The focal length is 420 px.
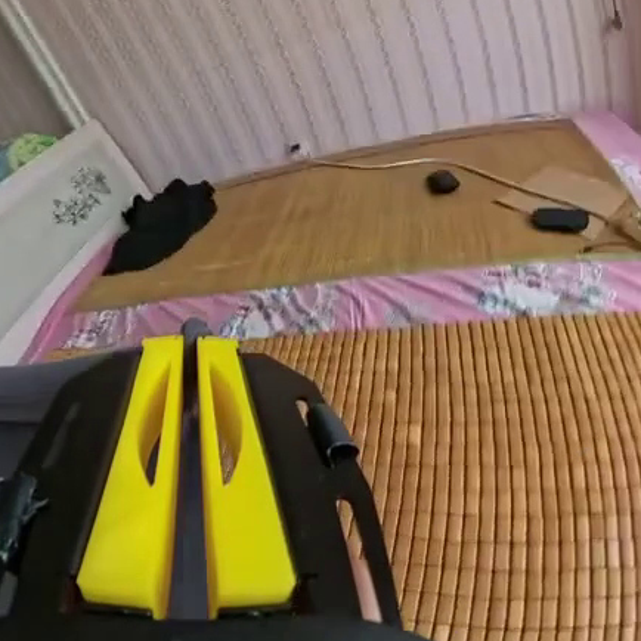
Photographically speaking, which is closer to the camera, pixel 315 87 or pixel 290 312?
pixel 290 312

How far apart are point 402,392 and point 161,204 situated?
4.716 feet

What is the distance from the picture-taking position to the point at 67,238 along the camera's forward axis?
156.4 centimetres

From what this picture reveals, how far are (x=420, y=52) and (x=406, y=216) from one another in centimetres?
81.3

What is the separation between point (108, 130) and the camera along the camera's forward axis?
1889mm

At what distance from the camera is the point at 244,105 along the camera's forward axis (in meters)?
1.790

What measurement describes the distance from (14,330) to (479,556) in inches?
63.55

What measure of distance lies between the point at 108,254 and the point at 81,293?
0.794 ft

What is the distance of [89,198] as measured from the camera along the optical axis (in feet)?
5.603

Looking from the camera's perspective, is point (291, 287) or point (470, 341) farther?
point (291, 287)

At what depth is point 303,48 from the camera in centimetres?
158.8

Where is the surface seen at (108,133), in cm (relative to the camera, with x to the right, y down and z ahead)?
(-106.1, -102.8, 189.7)

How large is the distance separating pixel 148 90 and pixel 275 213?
0.965 m

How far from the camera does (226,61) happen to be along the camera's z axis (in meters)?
1.642

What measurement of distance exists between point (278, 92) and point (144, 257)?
95.9cm

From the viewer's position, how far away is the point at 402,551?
23.78 inches

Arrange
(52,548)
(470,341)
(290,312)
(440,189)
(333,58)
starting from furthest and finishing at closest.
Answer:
(333,58), (440,189), (290,312), (470,341), (52,548)

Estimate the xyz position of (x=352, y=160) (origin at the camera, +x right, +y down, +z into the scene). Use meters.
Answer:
(0.160, -0.666, 1.735)

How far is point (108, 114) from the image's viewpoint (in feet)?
5.988

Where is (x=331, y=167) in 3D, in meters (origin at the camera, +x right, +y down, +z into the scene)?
(0.071, -0.642, 1.748)

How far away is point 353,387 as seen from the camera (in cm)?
87.4

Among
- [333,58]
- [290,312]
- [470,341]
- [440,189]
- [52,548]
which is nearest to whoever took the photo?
[52,548]

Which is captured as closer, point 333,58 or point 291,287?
point 291,287
